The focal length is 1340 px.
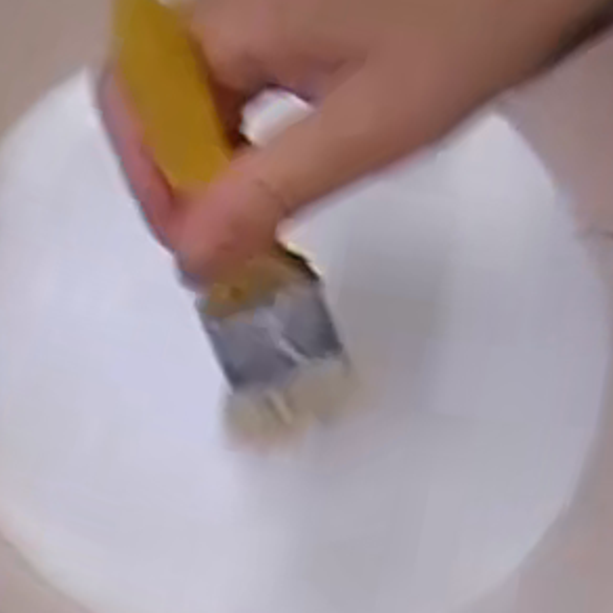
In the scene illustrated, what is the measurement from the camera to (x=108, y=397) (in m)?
0.472

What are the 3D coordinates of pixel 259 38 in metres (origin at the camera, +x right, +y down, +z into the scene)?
(-0.012, -0.066, 0.327)

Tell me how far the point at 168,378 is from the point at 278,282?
117 mm

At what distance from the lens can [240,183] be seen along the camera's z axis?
0.335m

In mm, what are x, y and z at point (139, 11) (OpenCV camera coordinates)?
(-39, -69, 309)

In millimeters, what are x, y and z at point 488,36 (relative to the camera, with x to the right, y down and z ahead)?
(46, -68, 339)

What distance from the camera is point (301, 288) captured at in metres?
0.375

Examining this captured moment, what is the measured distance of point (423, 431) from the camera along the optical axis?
0.484 m

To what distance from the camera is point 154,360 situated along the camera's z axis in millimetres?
476

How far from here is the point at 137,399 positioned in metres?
0.474

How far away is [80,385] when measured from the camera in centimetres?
47.1

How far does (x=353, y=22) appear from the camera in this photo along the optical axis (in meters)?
0.329

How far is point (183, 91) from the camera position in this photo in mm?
324
